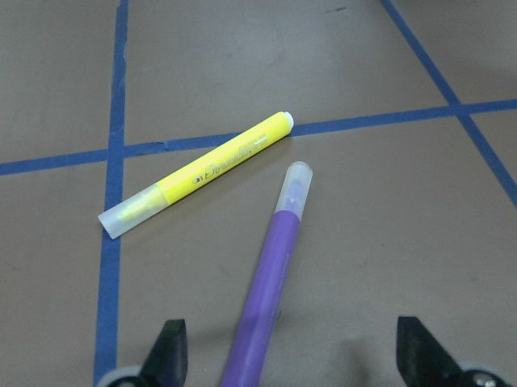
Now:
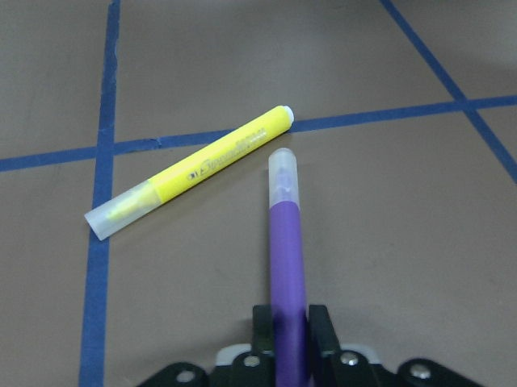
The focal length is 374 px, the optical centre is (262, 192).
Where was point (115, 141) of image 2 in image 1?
[125, 144]
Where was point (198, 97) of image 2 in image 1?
[203, 101]
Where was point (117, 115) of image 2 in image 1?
[126, 119]
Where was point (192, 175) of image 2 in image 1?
[197, 179]
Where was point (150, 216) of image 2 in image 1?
[158, 216]
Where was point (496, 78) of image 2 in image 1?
[490, 82]
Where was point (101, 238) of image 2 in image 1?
[113, 237]
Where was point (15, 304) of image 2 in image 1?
[37, 297]
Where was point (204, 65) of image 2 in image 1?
[209, 69]
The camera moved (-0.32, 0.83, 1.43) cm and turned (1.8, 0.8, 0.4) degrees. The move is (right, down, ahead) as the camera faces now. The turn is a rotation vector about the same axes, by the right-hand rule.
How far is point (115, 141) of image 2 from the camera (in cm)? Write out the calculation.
Match in image 1: (125, 144)
Lens distortion: small
With the camera's turn undone = (125, 144) rotated by (-1.8, -0.8, -0.4) degrees = (119, 157)
Shift in y = 157 - 141 = 16 px
Pixels from centre = 157 - 192 = -35 px
Depth = (focal length * move down - pixels from centre * move ahead) / shift = (374 * 0.83 - (-35) * 1.43) / 16 = (310.42 - (-50.05)) / 16 = 360.47 / 16 = 22.5 cm
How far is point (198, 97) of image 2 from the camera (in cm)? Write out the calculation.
Match in image 1: (203, 101)
Lens distortion: small
With the camera's turn undone = (203, 101) rotated by (-1.8, -0.8, -0.4) degrees = (197, 114)
Shift in y = 114 - 97 = 17 px
Pixels from centre = 114 - 192 = -78 px
Depth = (focal length * move down - pixels from centre * move ahead) / shift = (374 * 0.83 - (-78) * 1.43) / 17 = (310.42 - (-111.54)) / 17 = 421.96 / 17 = 24.8 cm
